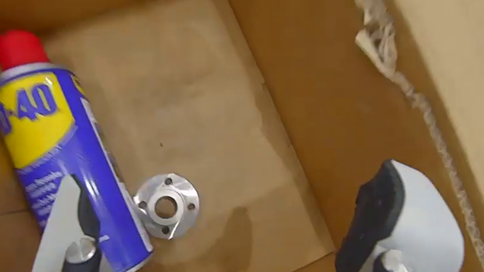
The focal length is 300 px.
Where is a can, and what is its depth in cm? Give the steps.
Pixel: (48, 125)
Edges: (18, 176), (101, 138)
Apparent size = sqrt((101 - 18)^2 + (176 - 138)^2) = 91 px
Real size ≈ 6.0 cm
Depth = focal length * real size / apparent size = 300 * 6.0 / 91 = 19.8 cm
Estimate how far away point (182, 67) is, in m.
0.28
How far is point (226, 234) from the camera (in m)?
0.27
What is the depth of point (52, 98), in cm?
20.0
